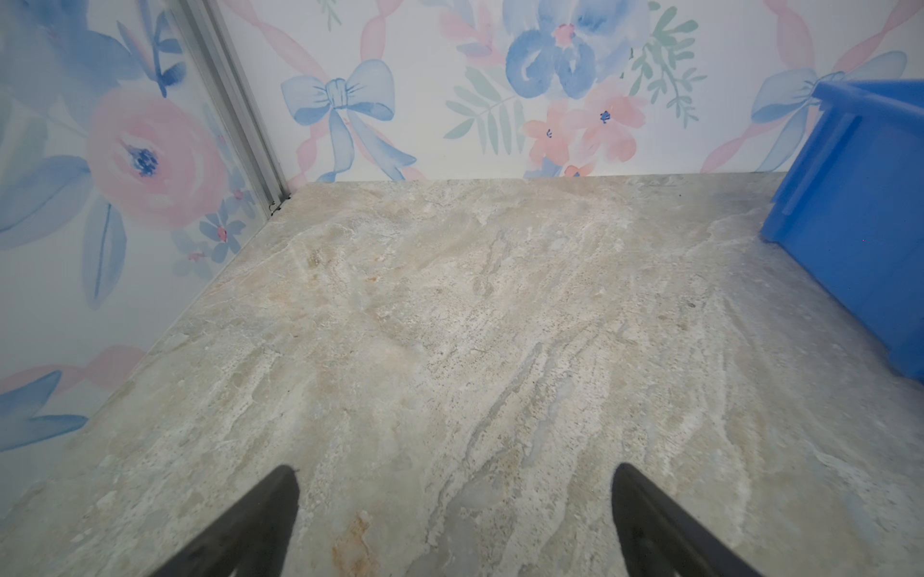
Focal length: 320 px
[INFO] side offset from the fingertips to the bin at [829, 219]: right: 27 cm
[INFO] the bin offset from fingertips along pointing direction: 17 cm
